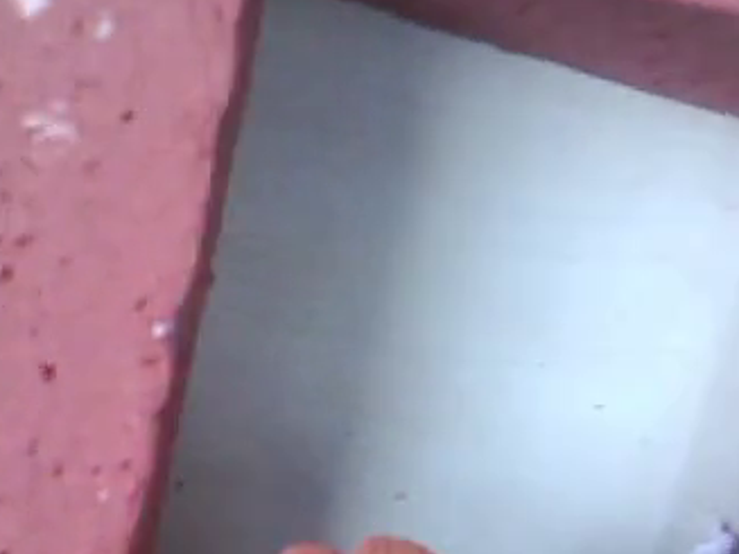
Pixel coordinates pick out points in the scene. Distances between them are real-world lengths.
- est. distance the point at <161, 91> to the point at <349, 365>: 63 mm
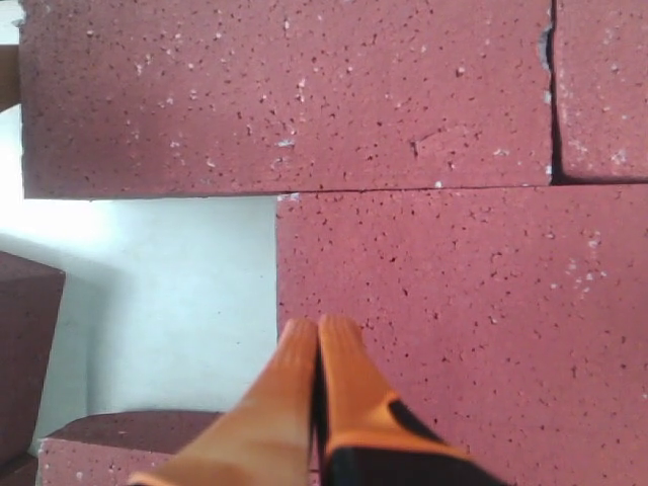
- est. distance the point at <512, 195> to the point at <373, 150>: 57 mm
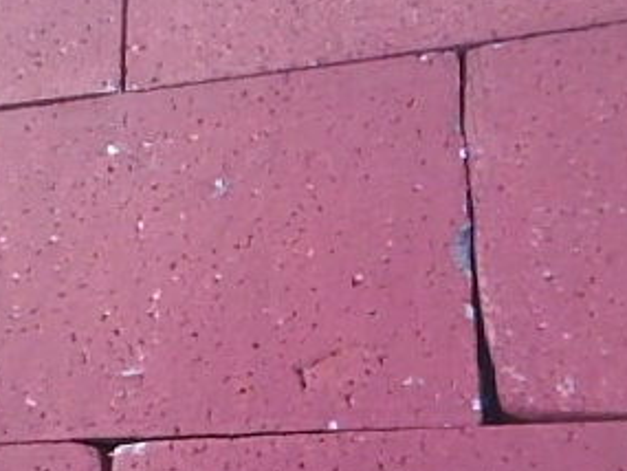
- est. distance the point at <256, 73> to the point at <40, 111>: 78 mm
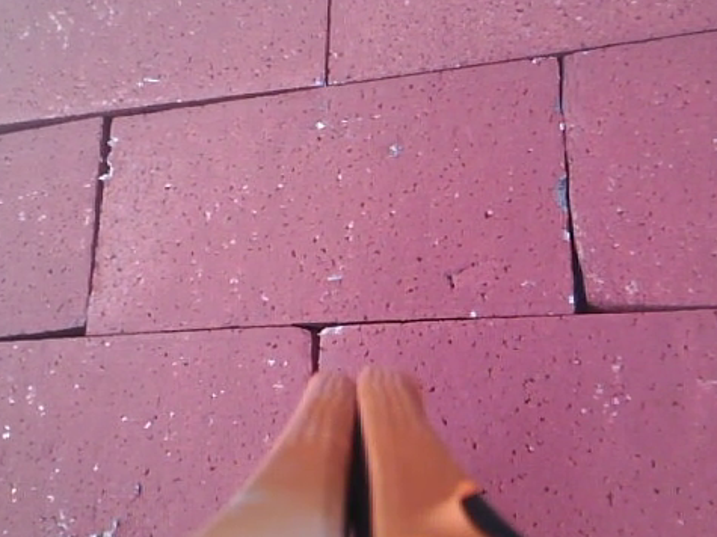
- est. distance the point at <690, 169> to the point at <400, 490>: 264 mm
